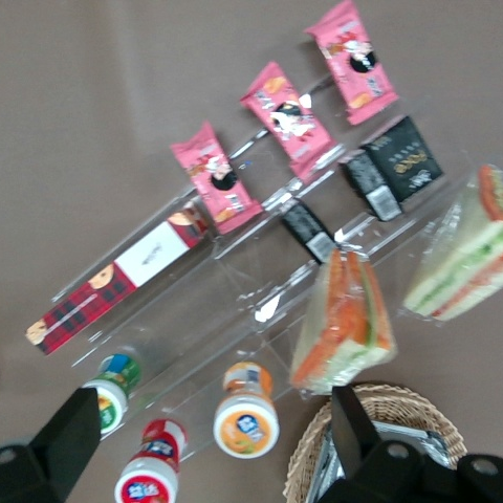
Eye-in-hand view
Q: How far are the gripper fingertips from the orange-lidded cup at pixel <246, 421>? Use cm.
A: 21.2 centimetres
